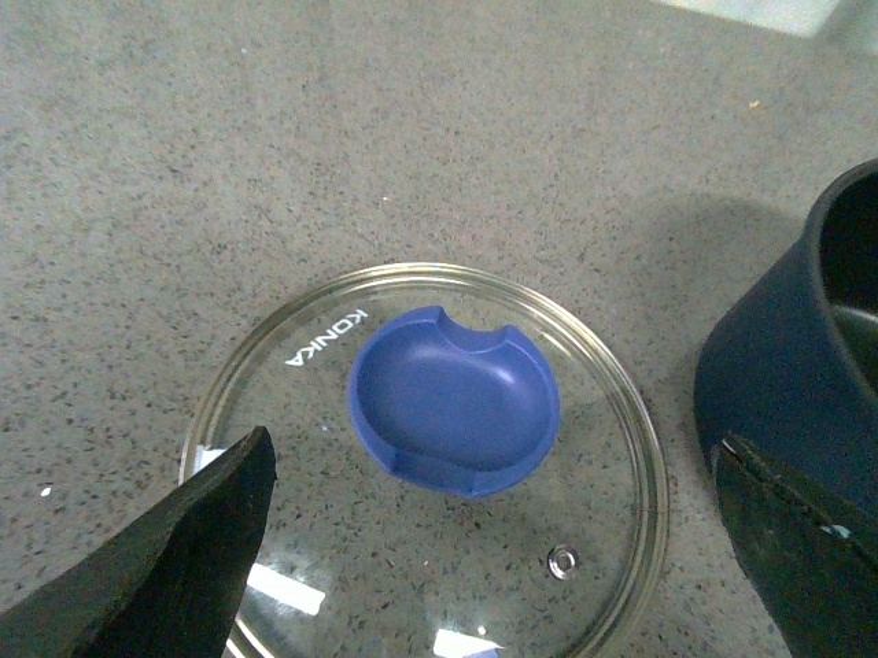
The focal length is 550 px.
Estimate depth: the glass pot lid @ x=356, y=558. approximately 17.5 cm
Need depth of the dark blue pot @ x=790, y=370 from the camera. approximately 16.4 cm
